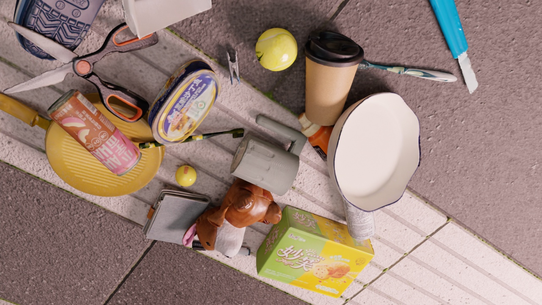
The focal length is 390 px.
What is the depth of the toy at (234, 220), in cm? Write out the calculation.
Edge pixels: (267, 190), (207, 250)
True size ≈ 16.7 cm
Size in the image = sqrt((267 - 207)^2 + (250 - 190)^2) = 85 px
Distance = focal length * true size / size in the image = 390 * 16.7 / 85 = 76.6 cm
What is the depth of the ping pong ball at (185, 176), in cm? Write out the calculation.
Edge pixels: (174, 176), (196, 176)
True size ≈ 4.2 cm
Size in the image = 196 - 174 = 22 px
Distance = focal length * true size / size in the image = 390 * 4.2 / 22 = 74.5 cm
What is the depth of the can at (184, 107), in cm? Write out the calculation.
Edge pixels: (208, 65), (155, 140)
True size ≈ 15.1 cm
Size in the image = sqrt((208 - 155)^2 + (140 - 65)^2) = 92 px
Distance = focal length * true size / size in the image = 390 * 15.1 / 92 = 64.0 cm
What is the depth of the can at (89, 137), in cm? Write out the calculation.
Edge pixels: (58, 98), (133, 168)
True size ≈ 16.2 cm
Size in the image = sqrt((133 - 58)^2 + (168 - 98)^2) = 103 px
Distance = focal length * true size / size in the image = 390 * 16.2 / 103 = 61.3 cm
